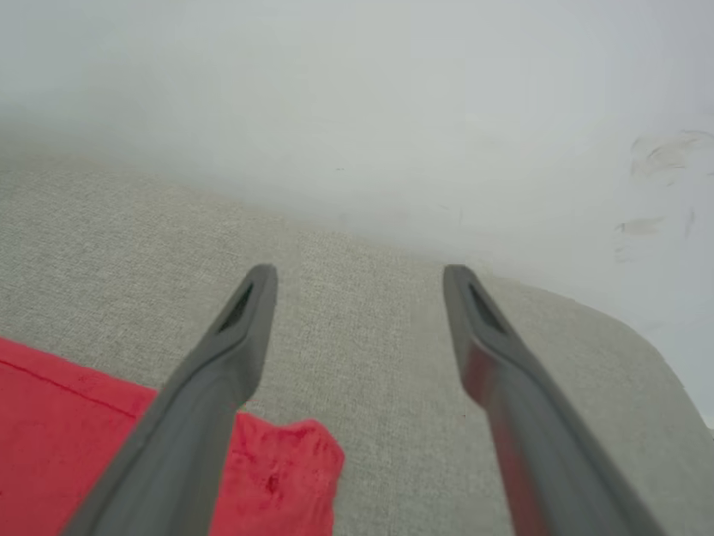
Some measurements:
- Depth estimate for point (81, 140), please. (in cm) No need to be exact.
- About 58 centimeters
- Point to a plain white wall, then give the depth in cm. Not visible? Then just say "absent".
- (407, 77), 45 centimeters
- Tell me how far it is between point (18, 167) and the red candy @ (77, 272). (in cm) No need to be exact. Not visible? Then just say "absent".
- absent
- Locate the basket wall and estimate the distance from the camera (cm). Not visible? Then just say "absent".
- absent
